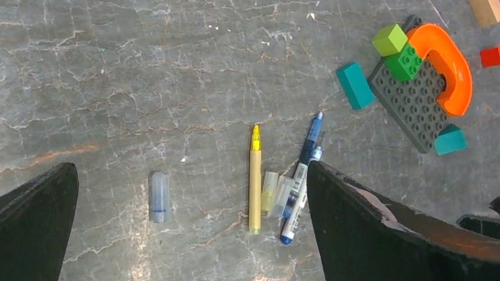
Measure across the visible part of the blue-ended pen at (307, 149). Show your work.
Real span ≈ 11.8 cm
Edge pixels: (287, 217), (319, 112)
Apparent span = sqrt((319 - 287)^2 + (217 - 112)^2) = 110 px
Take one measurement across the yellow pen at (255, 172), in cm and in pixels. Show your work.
Real span ≈ 10.5 cm
Edge pixels: (255, 124), (255, 233)
Apparent span = 233 - 124 = 109 px
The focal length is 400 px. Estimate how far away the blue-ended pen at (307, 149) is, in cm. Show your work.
Depth = focal length * real span / apparent span = 400 * 11.8 / 110 = 42.9 cm
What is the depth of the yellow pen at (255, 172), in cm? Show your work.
Depth = focal length * real span / apparent span = 400 * 10.5 / 109 = 38.5 cm
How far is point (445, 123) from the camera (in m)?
0.522
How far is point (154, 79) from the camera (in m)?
0.357
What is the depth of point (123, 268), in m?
0.334
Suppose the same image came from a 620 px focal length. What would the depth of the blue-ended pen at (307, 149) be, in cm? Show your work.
Depth = focal length * real span / apparent span = 620 * 11.8 / 110 = 66.5 cm
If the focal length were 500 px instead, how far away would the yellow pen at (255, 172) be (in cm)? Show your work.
Depth = focal length * real span / apparent span = 500 * 10.5 / 109 = 48.2 cm
